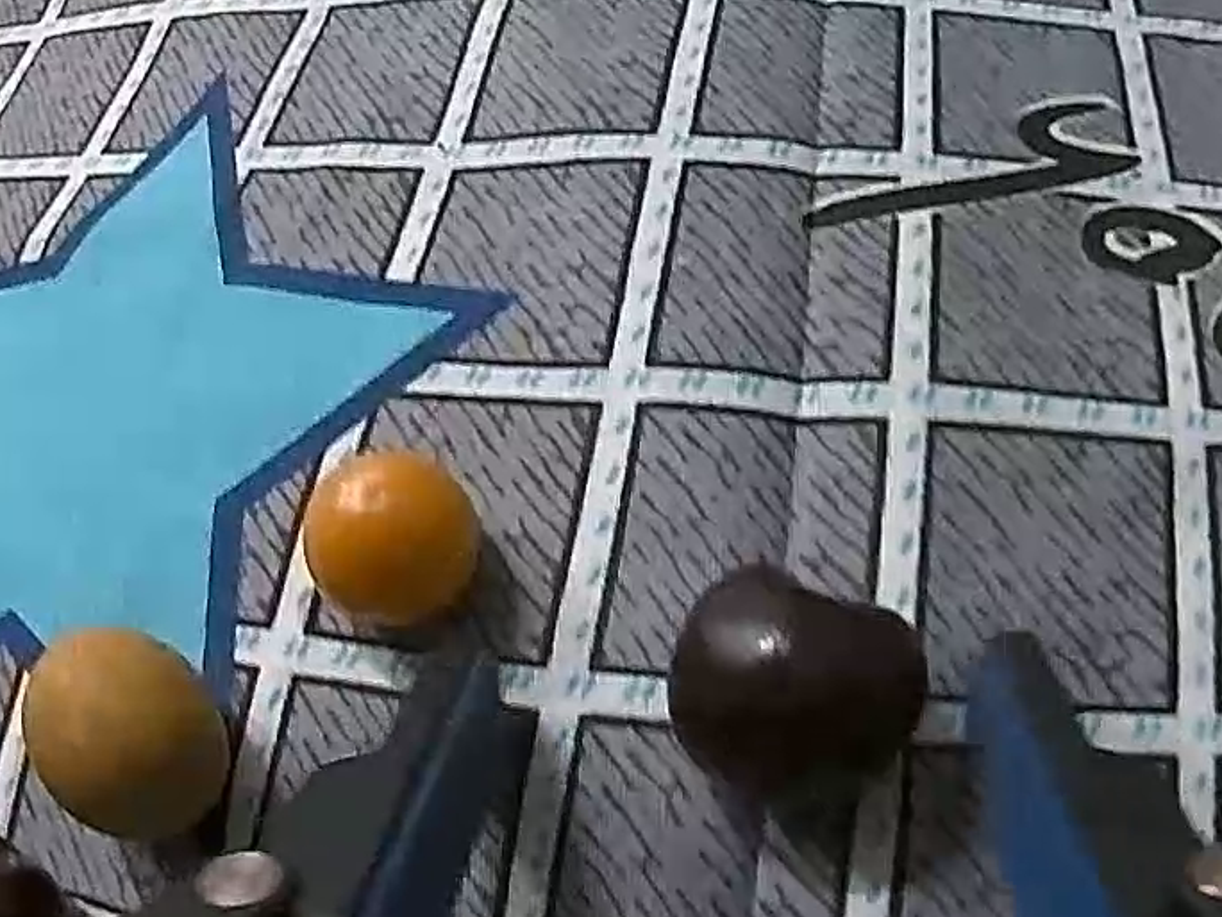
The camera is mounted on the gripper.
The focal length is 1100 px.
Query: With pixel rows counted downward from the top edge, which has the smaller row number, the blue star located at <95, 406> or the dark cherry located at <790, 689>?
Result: The blue star
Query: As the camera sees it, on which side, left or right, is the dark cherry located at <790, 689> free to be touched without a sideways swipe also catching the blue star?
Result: Right
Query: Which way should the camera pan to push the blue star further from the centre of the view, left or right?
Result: Right
